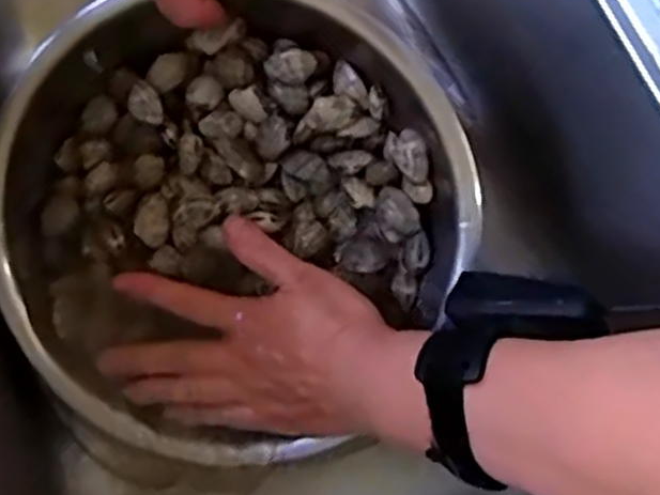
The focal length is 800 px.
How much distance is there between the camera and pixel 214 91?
46.0 centimetres

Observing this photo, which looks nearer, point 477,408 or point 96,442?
point 477,408

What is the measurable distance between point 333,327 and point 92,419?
0.173m

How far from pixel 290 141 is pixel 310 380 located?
5.43 inches

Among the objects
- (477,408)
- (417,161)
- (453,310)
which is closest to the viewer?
(477,408)

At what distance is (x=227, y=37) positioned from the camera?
0.452 meters

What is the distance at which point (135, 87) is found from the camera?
0.473 m

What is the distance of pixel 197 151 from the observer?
0.470 m

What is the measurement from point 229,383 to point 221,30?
0.205 m

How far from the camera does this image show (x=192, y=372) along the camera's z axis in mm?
473

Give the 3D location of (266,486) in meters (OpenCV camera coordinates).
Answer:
(-0.043, 0.156, 0.532)

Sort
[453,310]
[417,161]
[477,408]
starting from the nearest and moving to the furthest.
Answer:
[477,408] < [453,310] < [417,161]

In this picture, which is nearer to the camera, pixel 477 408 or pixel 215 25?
pixel 477 408

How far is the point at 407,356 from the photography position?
1.332 ft

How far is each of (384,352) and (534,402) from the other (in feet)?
0.347

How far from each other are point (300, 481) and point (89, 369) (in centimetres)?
15.8

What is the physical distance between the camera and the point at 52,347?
0.474 m

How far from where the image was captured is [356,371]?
0.419m

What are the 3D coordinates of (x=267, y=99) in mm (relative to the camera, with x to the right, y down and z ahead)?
(-38, -88, 472)

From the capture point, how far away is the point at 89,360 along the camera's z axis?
480 mm

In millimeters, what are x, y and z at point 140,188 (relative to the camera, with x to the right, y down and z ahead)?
(-116, -36, 479)

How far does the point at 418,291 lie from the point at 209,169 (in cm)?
14.4

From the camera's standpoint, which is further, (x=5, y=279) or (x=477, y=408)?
(x=5, y=279)
